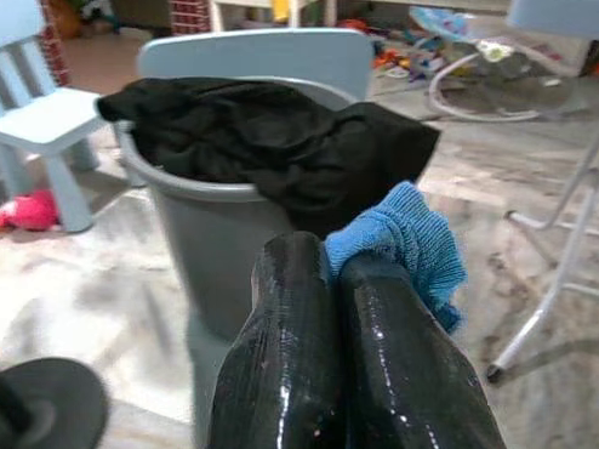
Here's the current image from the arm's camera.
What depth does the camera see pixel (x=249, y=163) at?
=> Approximately 55.9 centimeters.
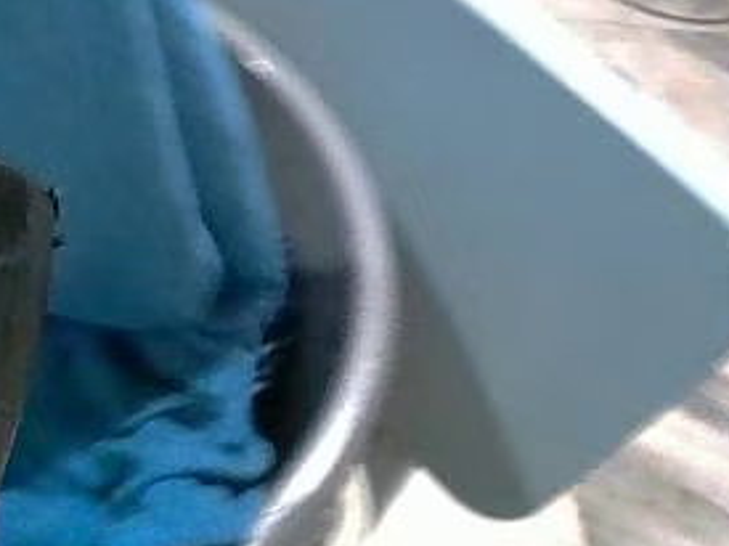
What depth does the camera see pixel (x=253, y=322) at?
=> Approximately 32.2 centimeters.
